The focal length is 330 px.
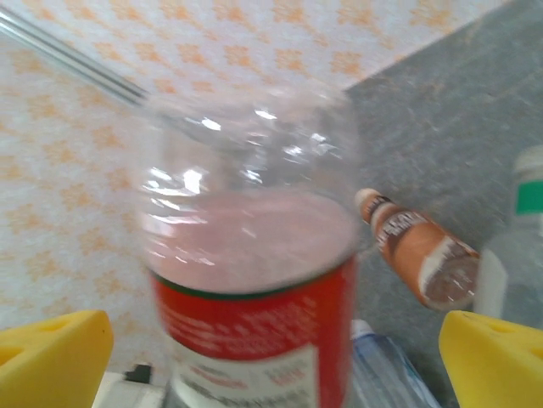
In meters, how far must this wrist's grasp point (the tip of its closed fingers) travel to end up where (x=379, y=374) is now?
0.272

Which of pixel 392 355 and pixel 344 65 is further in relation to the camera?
pixel 344 65

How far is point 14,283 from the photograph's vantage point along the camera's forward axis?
0.590m

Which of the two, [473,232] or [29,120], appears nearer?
[473,232]

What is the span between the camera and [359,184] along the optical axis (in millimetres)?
440

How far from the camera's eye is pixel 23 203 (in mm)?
613

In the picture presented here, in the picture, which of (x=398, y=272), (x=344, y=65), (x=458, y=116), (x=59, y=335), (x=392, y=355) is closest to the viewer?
(x=59, y=335)

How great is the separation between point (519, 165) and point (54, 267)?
0.732m

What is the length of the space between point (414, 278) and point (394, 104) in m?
0.275

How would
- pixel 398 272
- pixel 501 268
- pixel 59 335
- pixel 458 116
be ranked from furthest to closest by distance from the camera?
1. pixel 458 116
2. pixel 398 272
3. pixel 501 268
4. pixel 59 335

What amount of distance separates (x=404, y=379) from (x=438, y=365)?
0.034 m

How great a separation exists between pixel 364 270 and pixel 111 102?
2.137ft

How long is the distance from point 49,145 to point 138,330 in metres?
0.416

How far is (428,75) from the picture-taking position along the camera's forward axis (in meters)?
0.422

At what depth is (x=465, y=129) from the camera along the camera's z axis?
0.347m

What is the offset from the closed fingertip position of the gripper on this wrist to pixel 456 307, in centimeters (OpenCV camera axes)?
(15.3, 5.5, 18.6)

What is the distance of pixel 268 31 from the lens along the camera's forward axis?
50.9cm

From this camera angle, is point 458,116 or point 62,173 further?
point 62,173

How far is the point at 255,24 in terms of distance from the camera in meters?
0.502

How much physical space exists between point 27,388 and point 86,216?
69.3 cm

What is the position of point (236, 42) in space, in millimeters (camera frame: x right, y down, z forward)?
(-64, -262, 545)

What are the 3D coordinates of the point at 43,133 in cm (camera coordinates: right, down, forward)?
(-45.5, -13.4, 64.6)

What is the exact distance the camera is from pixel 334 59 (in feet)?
1.713

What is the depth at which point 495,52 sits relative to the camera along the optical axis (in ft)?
1.170

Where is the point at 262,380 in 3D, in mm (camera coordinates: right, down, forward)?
(-3, 42, 78)

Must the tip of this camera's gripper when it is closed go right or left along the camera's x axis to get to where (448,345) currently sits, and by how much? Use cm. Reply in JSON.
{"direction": "right", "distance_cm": 4.7}

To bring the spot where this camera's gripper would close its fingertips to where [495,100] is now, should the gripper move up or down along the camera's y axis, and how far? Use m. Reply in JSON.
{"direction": "up", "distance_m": 0.137}
